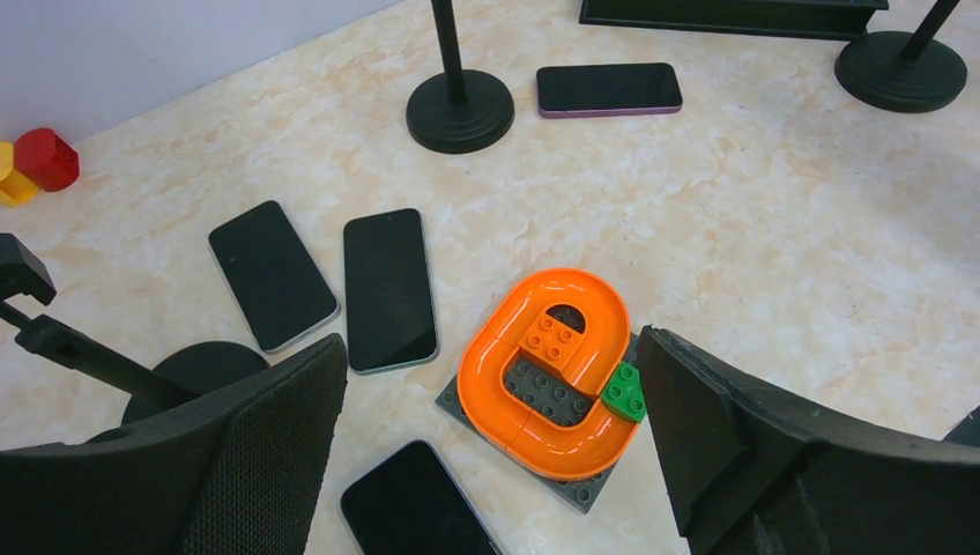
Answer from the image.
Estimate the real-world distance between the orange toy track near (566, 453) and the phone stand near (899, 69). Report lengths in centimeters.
Roughly 50.5 centimeters.
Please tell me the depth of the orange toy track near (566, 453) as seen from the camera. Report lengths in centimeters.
I'd say 32.1 centimeters.
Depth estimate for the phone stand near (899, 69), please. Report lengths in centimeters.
Close to 48.9 centimeters.
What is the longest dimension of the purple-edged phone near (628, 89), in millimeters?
Best guess, 145 millimeters.
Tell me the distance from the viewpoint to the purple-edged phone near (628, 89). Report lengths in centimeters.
It's roughly 51.7 centimeters from the lens.
